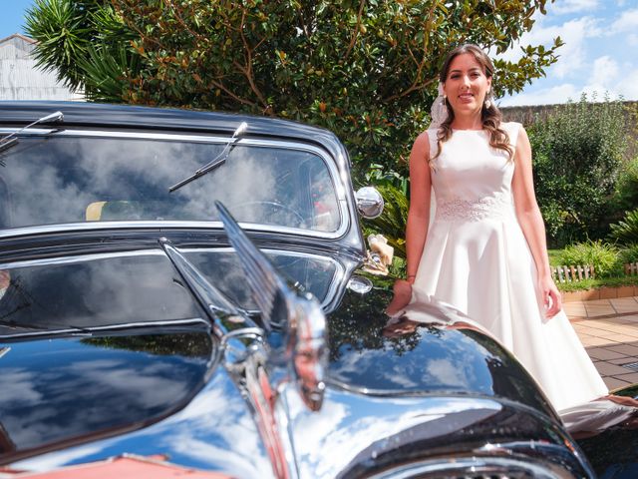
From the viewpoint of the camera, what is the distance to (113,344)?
116cm

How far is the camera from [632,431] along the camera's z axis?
150 cm

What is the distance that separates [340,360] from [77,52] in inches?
414

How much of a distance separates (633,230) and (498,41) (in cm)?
492

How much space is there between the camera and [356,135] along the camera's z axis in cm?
582

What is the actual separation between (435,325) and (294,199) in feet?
2.95

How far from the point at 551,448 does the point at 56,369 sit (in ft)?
2.82

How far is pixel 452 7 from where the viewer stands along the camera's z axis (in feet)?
19.5

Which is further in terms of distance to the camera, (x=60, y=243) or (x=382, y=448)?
(x=60, y=243)

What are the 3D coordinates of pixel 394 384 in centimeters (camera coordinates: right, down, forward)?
(13, 24, 107)

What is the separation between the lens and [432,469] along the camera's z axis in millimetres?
1004

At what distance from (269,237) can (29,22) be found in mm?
11432

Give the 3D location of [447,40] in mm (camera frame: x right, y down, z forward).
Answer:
(1130, -1755, 5645)

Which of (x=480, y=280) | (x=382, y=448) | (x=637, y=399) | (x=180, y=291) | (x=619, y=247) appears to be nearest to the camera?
(x=382, y=448)

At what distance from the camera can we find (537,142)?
37.8 ft

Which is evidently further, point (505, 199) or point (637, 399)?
point (505, 199)

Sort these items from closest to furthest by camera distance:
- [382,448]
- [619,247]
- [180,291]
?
[382,448]
[180,291]
[619,247]

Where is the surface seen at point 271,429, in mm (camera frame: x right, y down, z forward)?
(-69, 276, 931)

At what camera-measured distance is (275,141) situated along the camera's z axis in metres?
2.19

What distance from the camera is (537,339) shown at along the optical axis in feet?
7.61

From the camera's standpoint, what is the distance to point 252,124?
2.17 metres

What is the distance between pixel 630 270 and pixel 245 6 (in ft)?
20.0

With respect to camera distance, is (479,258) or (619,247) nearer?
(479,258)
